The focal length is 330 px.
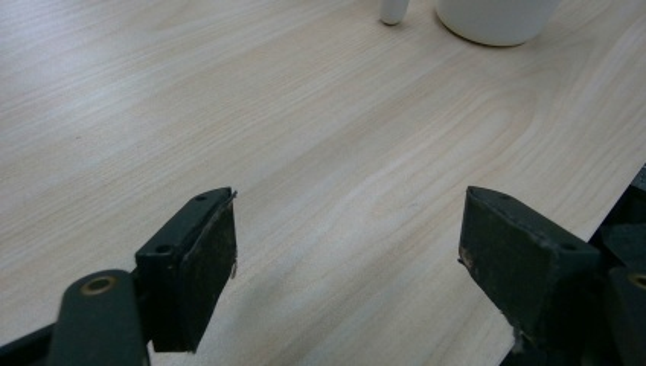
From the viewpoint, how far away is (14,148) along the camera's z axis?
0.15 meters

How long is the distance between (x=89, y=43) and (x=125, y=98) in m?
0.06

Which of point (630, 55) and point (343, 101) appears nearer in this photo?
point (343, 101)

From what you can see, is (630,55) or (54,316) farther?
(630,55)

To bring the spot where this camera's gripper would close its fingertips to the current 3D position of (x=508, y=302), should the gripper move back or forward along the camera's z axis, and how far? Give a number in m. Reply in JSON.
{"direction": "back", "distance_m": 0.034}

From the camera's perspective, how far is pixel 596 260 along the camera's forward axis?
6.2 centimetres

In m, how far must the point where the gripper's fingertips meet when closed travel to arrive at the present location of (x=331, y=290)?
0.03

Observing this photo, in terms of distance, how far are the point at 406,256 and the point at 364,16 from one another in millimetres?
170

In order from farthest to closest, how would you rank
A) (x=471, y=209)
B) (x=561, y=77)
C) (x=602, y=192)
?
1. (x=561, y=77)
2. (x=602, y=192)
3. (x=471, y=209)

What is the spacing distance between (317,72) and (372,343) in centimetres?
14.1

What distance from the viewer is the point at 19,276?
11.8cm

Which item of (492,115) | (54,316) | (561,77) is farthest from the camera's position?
(561,77)

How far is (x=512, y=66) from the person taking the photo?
201mm

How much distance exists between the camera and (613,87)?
0.20 m

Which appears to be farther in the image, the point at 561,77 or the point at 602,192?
the point at 561,77

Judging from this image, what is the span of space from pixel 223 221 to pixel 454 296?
0.09 m

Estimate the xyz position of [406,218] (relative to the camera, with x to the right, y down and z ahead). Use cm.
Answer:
(3.5, 1.5, 13.9)

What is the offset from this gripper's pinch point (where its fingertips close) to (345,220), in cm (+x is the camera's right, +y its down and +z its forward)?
(-0.1, 0.8, 2.4)

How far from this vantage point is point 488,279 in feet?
0.28

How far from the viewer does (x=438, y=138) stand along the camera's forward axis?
16.5 cm

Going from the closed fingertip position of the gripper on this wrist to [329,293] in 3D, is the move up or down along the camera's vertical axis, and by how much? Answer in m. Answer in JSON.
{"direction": "down", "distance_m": 0.033}

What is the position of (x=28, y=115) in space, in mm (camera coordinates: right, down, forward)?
(-144, -33, 160)

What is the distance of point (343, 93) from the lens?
0.589 ft

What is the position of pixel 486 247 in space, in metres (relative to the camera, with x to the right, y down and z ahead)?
(0.043, 0.017, 0.086)

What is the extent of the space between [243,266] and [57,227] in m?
0.08

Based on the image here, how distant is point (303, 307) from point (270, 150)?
0.07m

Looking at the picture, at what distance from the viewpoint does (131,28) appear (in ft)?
0.67
